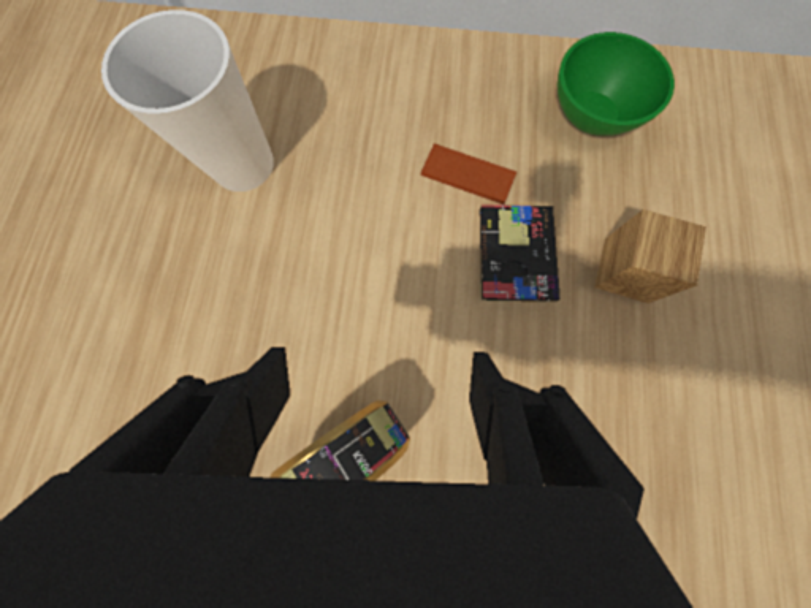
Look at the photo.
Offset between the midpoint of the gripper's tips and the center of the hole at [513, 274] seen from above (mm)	127 mm
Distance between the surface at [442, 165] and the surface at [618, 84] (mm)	180 mm
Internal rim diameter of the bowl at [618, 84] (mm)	86 mm
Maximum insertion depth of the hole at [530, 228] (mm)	3 mm
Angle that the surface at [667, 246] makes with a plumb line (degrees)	90 deg
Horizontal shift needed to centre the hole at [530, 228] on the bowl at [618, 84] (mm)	139 mm
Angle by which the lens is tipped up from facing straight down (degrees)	14 deg
